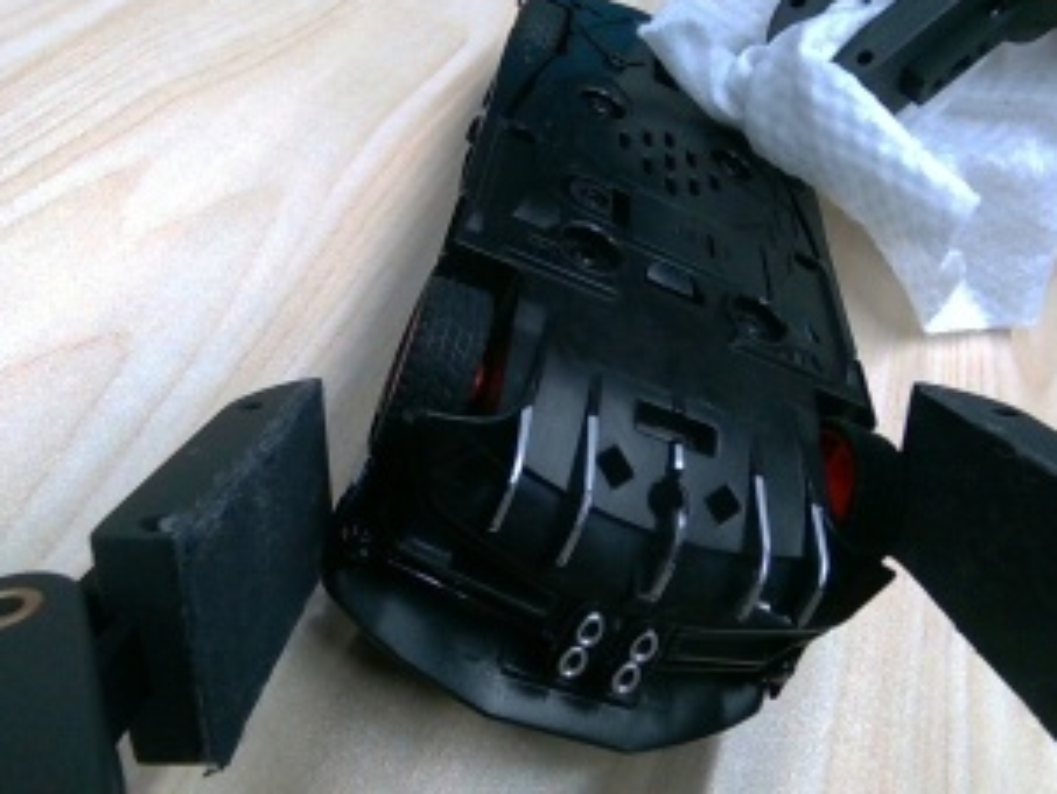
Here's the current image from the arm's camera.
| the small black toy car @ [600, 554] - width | 5.5 centimetres |
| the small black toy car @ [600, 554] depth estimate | 7.6 centimetres |
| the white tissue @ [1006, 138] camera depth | 16.2 centimetres |
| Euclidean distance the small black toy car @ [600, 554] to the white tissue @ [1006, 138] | 14.4 centimetres |
